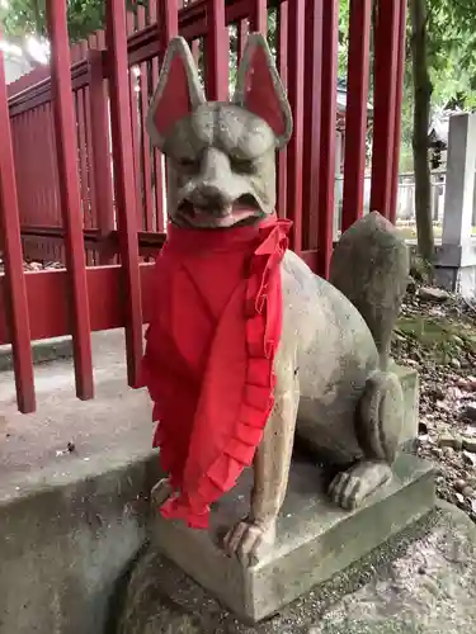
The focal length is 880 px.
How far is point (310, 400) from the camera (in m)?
1.180
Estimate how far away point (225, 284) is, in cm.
102.7
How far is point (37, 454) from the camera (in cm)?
132.0
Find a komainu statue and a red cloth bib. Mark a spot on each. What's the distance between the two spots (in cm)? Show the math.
Komainu statue: at (262, 316), depth ≈ 100.9 cm
Red cloth bib: at (213, 358), depth ≈ 102.2 cm
Gap across the image ≈ 7.4 cm
Depth gap = 102.2 - 100.9 = 1.3 cm
Total distance = √(gap across the image² + depth gap²) = √(7.4² + 1.3²) = 7.5 cm
